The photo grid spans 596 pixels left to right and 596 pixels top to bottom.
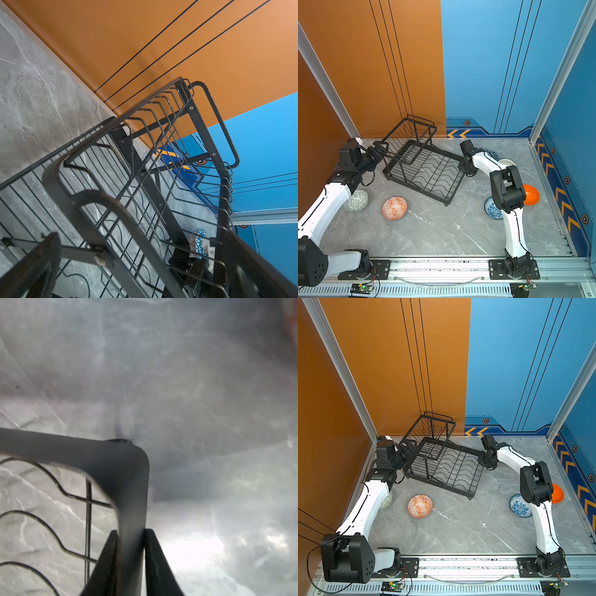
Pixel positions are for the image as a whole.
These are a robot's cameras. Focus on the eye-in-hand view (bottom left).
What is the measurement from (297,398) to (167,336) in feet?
0.248

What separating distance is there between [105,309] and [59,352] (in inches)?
1.61

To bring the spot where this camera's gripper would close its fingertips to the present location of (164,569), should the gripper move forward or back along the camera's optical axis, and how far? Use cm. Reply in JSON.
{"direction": "back", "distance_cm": 2.8}

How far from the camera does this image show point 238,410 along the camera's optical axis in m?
0.099

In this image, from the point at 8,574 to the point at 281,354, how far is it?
0.869 feet

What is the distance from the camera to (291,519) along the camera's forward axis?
0.104 metres

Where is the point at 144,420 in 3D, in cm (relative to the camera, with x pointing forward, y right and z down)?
(10.8, -0.4, -1.6)

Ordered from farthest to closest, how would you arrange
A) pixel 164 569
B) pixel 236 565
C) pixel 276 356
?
pixel 236 565 > pixel 276 356 > pixel 164 569

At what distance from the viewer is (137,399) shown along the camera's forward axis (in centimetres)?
10.6

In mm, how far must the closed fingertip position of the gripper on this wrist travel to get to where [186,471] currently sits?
50

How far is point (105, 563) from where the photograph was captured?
6.8cm

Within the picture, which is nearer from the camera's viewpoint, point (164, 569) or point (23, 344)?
point (164, 569)

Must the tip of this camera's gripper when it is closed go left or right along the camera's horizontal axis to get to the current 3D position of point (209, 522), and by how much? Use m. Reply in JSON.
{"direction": "right", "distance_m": 0.049}

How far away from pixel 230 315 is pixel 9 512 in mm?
212

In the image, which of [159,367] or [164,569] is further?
[159,367]

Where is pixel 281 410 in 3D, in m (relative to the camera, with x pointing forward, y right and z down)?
(0.096, 0.070, -0.018)

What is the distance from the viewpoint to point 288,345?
0.091m

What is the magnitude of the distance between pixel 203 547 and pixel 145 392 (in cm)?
10.1

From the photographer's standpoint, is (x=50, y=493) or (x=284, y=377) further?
(x=50, y=493)

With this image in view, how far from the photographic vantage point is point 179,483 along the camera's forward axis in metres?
0.111

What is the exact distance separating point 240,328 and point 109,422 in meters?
0.089

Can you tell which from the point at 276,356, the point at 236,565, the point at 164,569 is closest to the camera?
the point at 164,569

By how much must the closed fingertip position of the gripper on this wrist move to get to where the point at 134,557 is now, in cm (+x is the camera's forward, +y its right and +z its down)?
(-1.2, 0.4, 0.3)

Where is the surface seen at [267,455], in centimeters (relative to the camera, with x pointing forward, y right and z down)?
(10.1, 6.5, 0.4)

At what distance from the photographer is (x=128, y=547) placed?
0.246 feet

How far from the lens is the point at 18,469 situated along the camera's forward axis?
130 mm

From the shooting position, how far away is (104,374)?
107 mm
